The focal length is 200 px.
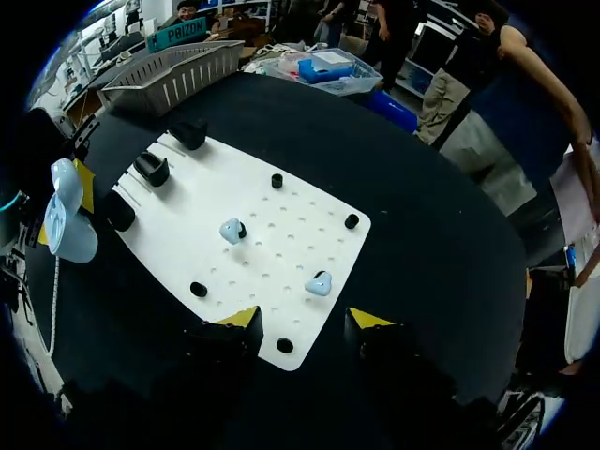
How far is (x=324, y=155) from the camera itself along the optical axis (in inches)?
8.95

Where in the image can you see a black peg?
[243,231]

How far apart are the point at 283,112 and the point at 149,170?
204mm

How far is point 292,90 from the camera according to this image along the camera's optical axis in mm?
289

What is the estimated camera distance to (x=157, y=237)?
0.153 metres

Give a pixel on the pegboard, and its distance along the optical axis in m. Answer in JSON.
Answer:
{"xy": [282, 201], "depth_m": 0.184}

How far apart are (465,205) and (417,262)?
6.65 inches

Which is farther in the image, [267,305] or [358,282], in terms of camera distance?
[358,282]

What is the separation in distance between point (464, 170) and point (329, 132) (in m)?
0.616

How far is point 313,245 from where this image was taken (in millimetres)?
172

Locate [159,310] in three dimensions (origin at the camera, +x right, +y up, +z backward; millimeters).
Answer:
(-132, -69, -136)

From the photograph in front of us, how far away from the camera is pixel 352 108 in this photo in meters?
0.287

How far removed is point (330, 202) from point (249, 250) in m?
0.089

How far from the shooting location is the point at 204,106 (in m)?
0.249

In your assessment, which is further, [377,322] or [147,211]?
[147,211]

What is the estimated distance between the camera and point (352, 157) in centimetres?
23.3

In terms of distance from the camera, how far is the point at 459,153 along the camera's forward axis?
19.11 inches

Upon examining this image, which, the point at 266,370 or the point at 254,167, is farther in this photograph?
the point at 254,167

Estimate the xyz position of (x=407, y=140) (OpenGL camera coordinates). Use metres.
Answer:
(0.175, 0.162, -0.275)
